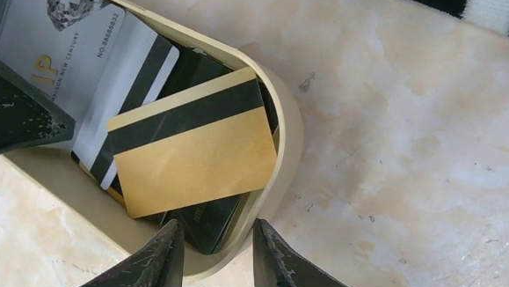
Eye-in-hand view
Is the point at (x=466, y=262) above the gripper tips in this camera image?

no

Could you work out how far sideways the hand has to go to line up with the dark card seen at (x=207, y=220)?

left 0.6 centimeters

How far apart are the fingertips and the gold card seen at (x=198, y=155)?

about 4.4 centimeters

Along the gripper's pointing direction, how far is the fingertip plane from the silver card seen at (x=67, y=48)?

about 9.7 centimeters

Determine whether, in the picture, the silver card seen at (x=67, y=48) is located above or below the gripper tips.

above

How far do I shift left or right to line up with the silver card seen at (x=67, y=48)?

left 8.0 centimeters

